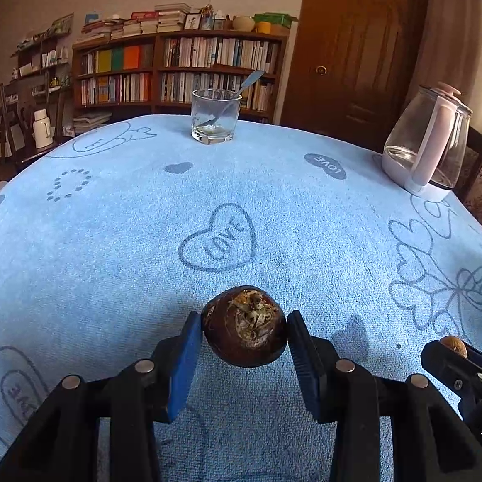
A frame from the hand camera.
Set the gripper width for the dark brown round fruit @ (245, 326): how wide is it?
Roughly 38 millimeters.
Roughly how far is the dark brown round fruit @ (245, 326) from the bookshelf @ (181, 70) in the actual scene?
Roughly 1776 millimeters.
Calculate the distance from the pink handle @ (428, 144) to the blue tablecloth @ (123, 248).
Roughly 387 millimeters.
